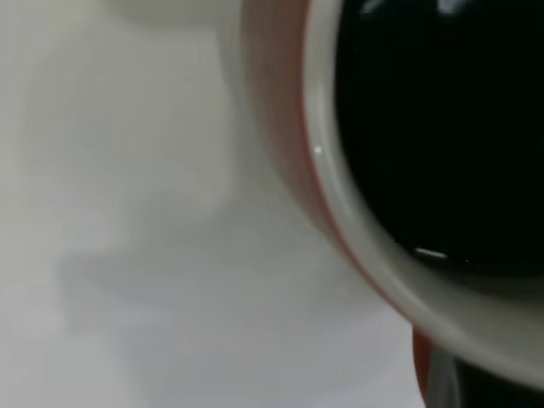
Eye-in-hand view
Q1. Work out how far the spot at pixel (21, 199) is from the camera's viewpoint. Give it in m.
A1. 0.185 metres

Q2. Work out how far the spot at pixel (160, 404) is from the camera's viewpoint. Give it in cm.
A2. 20.2 centimetres

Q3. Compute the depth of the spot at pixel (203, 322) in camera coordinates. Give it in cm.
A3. 19.6 centimetres

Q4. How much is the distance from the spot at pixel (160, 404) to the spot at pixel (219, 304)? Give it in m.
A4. 0.036 metres

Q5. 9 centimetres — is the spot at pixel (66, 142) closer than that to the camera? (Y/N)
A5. N

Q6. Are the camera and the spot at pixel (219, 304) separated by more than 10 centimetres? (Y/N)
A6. Y

